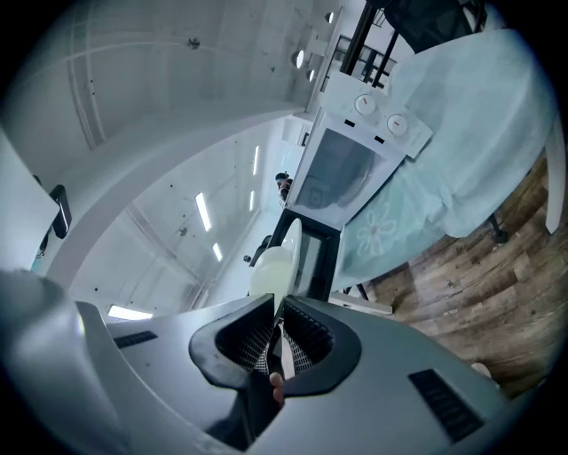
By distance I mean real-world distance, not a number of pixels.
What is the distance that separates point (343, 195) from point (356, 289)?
1192 millimetres

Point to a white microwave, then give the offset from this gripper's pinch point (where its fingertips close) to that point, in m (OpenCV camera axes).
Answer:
(352, 158), offset (0.186, -0.236, 0.193)

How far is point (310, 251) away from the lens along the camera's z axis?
0.453 m

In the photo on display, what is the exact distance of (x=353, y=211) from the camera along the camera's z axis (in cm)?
41.4

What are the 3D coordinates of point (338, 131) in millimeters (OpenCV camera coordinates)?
(128, -227, 258)

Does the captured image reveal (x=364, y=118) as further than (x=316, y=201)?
No

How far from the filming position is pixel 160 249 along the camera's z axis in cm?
256.9

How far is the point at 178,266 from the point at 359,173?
4612 mm

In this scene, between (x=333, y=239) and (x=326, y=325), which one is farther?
(x=333, y=239)

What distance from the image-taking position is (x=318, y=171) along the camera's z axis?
36.8cm

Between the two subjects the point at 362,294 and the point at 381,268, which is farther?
the point at 362,294

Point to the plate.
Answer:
(273, 264)

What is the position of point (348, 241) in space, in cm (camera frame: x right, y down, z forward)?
(22.3, 4.0, 43.3)

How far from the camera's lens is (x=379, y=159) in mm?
269

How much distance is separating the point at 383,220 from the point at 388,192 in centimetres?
8.2

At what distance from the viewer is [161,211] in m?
2.365

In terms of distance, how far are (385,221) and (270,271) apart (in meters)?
0.308

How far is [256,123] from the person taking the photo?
2043 millimetres

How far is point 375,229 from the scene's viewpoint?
312mm
